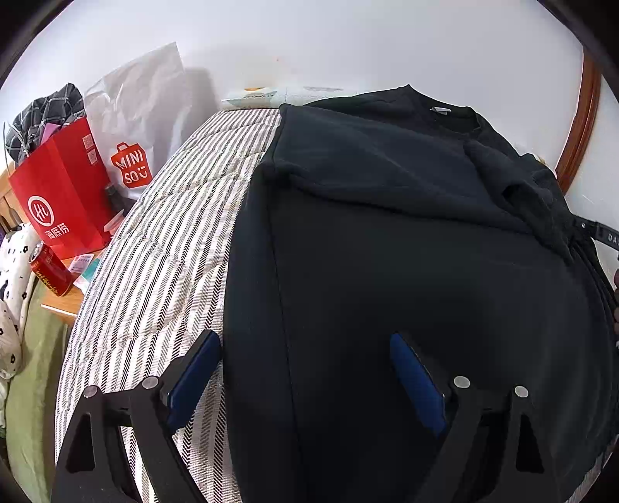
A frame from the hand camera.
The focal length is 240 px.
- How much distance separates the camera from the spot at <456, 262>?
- approximately 5.5 inches
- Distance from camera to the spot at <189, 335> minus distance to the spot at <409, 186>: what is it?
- approximately -2.1 inches
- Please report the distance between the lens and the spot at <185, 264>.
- approximately 5.5 inches
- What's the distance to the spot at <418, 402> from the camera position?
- approximately 2.9 inches
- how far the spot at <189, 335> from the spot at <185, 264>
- approximately 2.0 inches
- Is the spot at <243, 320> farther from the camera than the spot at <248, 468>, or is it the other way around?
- the spot at <243, 320>
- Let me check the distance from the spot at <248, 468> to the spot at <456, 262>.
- approximately 6.6 inches
